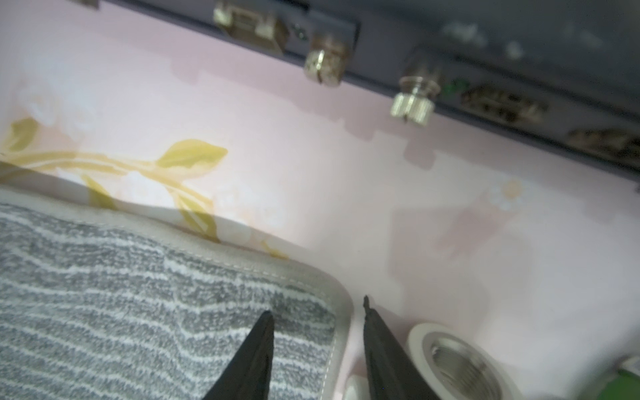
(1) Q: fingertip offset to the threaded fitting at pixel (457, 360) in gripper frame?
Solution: 5.5 centimeters to the right, then 0.5 centimeters down, then 1.0 centimeters back
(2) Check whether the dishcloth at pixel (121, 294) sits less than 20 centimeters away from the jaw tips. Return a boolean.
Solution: true
